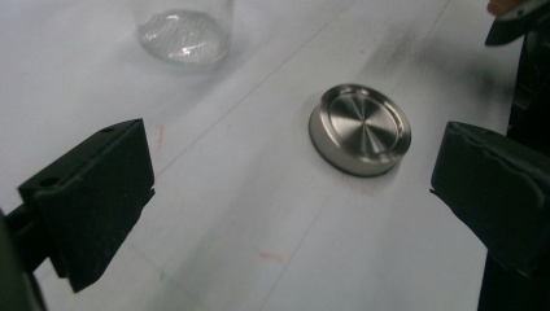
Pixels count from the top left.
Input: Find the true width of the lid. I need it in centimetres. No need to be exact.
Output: 7 cm, roughly.
